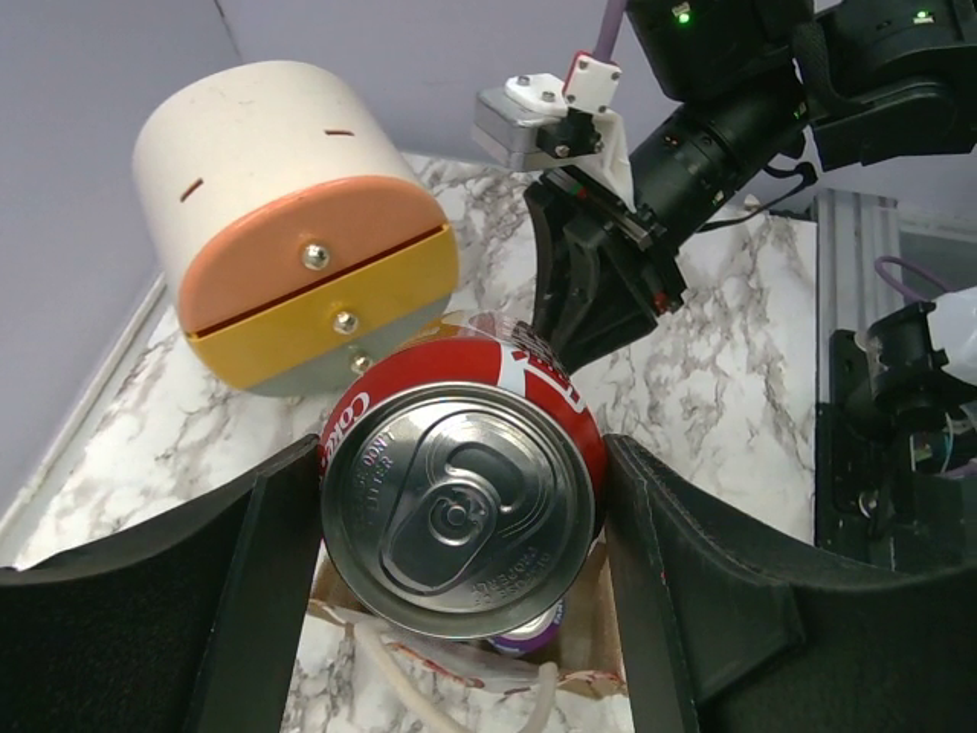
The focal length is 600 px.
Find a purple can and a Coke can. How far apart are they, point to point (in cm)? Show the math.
Purple can: at (535, 642), depth ≈ 40.5 cm
Coke can: at (463, 449), depth ≈ 11.4 cm
Gap in the image plane ≈ 17.1 cm
Depth gap = 40.5 − 11.4 = 29.1 cm
Distance = √(gap in the image plane² + depth gap²) = √(17.1² + 29.1²) = 33.8 cm
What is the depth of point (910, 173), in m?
0.676
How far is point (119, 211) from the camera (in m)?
0.630
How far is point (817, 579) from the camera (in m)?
0.062
